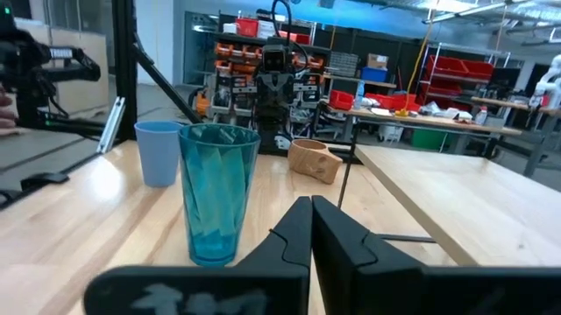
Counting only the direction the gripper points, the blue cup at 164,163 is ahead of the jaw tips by 362mm.
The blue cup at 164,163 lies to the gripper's left.
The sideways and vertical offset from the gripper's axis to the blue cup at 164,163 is 216mm to the left and 125mm down.
